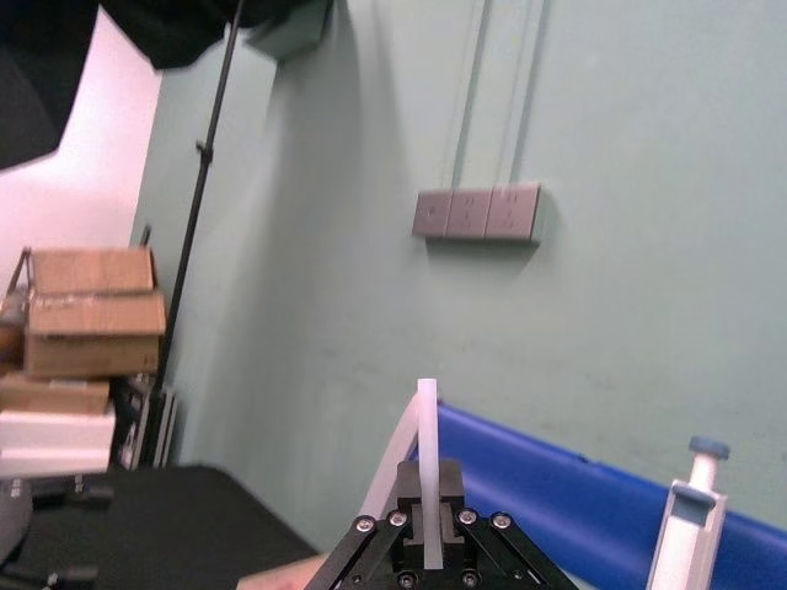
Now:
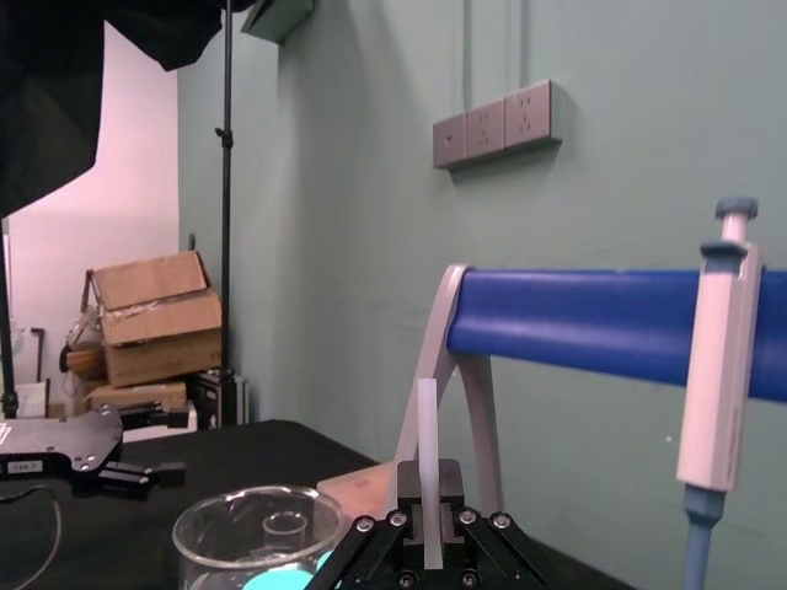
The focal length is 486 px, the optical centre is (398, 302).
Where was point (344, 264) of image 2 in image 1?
[303, 302]
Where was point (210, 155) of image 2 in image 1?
[184, 156]
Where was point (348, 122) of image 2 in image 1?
[334, 162]
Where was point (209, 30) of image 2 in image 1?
[209, 38]
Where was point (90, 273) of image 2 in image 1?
[27, 253]
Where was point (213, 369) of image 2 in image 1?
[143, 374]
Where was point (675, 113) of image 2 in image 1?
[649, 250]
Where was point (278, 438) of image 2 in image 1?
[203, 491]
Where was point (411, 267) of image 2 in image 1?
[370, 324]
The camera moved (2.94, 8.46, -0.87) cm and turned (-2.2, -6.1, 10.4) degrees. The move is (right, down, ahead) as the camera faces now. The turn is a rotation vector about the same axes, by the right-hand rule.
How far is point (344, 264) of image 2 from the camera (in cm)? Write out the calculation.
In image 1: (303, 302)
Lens distortion: small
Corrected for the turn = (303, 302) rotated by (2.2, 6.1, -10.4) degrees = (355, 296)
Parallax in y = 296 - 264 = 32 px
Pixels from centre = 296 - 302 = -6 px
Depth = (focal length * move down - pixels from centre * move ahead) / parallax = (486 * 8.46 - (-6) * (-0.87)) / 32 = (4111.56 - 5.22) / 32 = 4106.34 / 32 = 128.3 cm
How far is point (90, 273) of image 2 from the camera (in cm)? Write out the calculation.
In image 1: (27, 253)
Lens distortion: small
Corrected for the turn = (27, 253) rotated by (2.2, 6.1, -10.4) degrees = (98, 297)
Parallax in y = 297 - 273 = 24 px
Pixels from centre = 297 - 302 = -5 px
Depth = (focal length * move down - pixels from centre * move ahead) / parallax = (486 * 8.46 - (-5) * (-0.87)) / 24 = (4111.56 - 4.35) / 24 = 4107.21 / 24 = 171.1 cm
